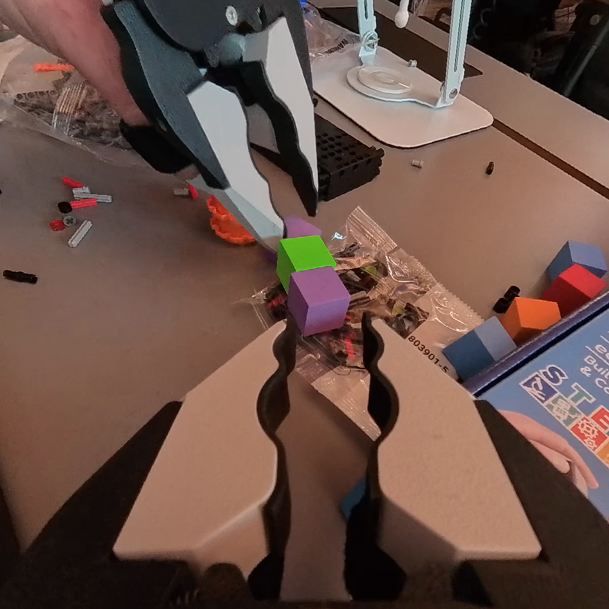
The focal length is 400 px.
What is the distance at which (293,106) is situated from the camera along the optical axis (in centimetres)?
22.6

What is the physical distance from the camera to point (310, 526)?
16.4 centimetres

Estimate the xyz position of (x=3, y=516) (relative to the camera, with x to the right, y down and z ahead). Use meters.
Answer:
(-0.116, 0.083, 0.152)

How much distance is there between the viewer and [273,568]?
15.1cm

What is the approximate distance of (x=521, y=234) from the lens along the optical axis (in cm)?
32.9

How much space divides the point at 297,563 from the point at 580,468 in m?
0.116

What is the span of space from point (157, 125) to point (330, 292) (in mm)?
104

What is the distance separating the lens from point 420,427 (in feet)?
0.267

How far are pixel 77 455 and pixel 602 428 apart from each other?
22.3 centimetres

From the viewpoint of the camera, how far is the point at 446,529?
2.35 inches

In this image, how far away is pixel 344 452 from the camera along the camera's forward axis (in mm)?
189

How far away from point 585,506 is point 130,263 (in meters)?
0.263

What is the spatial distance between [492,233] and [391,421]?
28.1cm

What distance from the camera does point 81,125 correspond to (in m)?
0.344

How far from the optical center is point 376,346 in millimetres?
116

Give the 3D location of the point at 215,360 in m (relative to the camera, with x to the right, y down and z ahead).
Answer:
(-0.047, 0.033, 0.220)

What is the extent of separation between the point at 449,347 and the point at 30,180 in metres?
0.309

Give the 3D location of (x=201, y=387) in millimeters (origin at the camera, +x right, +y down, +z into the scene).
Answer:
(-25, 21, 97)

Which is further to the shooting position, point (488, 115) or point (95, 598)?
point (488, 115)
